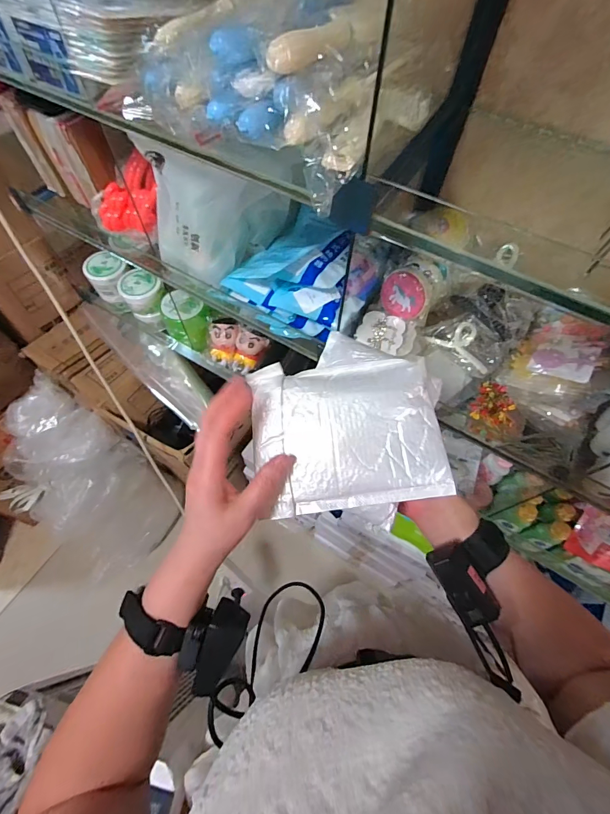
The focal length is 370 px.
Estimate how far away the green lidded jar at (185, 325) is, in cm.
82.1
